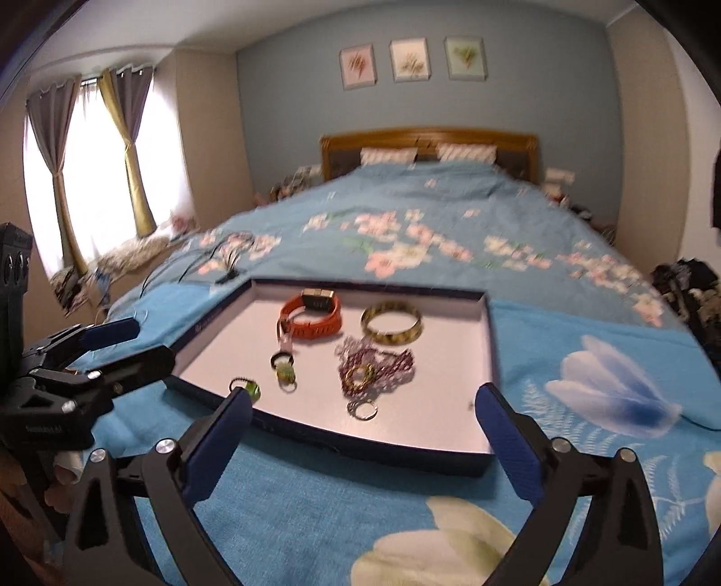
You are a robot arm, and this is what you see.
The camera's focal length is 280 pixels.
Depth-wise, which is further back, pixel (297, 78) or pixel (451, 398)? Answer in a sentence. Pixel (297, 78) is deeper.
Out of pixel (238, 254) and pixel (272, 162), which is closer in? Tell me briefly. Pixel (238, 254), it seems.
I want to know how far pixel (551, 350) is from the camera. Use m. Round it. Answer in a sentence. Its depth is about 0.2 m.
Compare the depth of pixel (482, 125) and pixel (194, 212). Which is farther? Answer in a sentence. That would be pixel (194, 212).
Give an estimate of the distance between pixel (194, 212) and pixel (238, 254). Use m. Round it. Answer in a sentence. I'd say 1.8 m.
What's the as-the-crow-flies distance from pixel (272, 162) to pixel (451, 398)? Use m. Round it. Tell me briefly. Approximately 2.9 m.
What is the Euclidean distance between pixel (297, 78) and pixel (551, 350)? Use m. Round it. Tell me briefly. About 2.9 m, straight-line.
